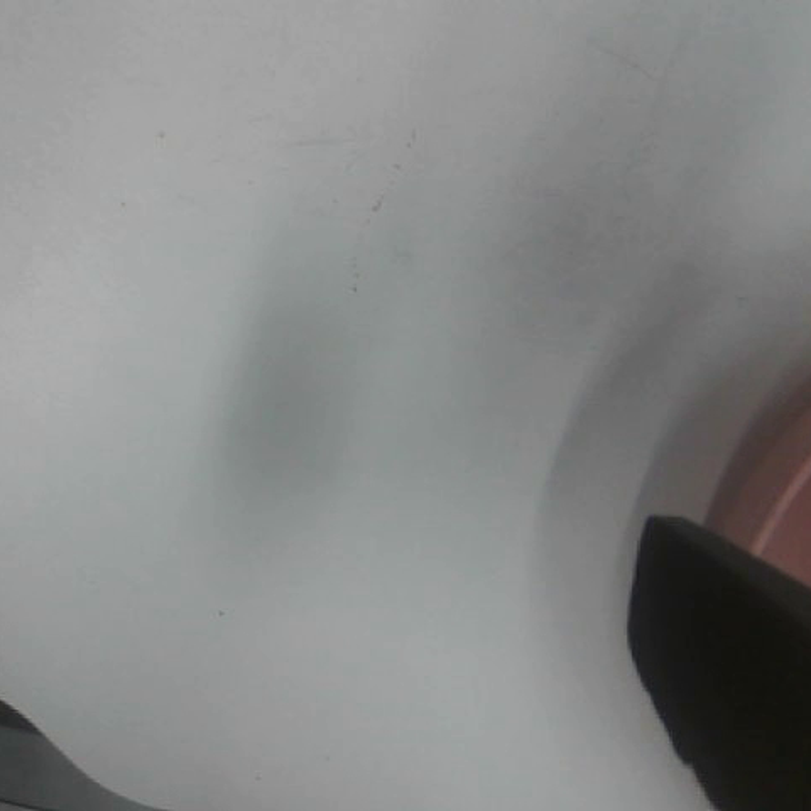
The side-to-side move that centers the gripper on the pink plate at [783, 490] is 13.0 centimeters right.
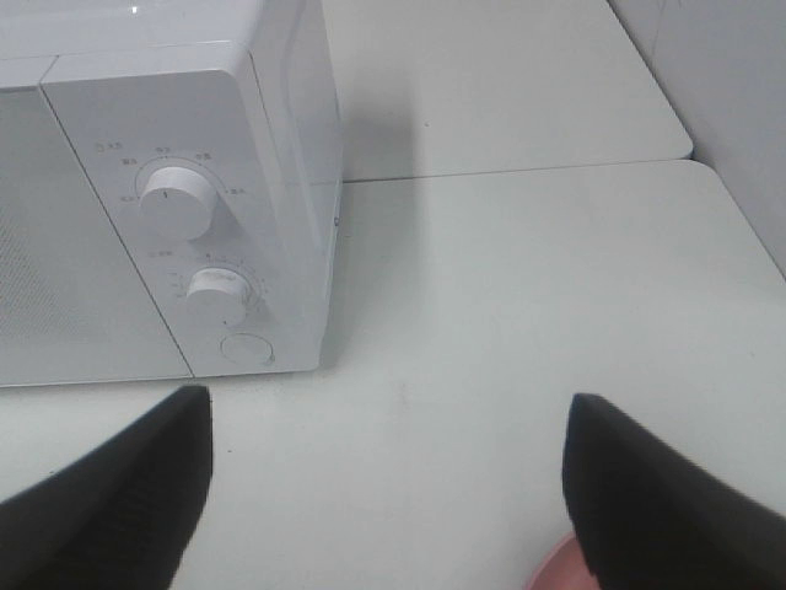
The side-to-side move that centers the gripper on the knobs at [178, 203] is 10.3 centimeters left.
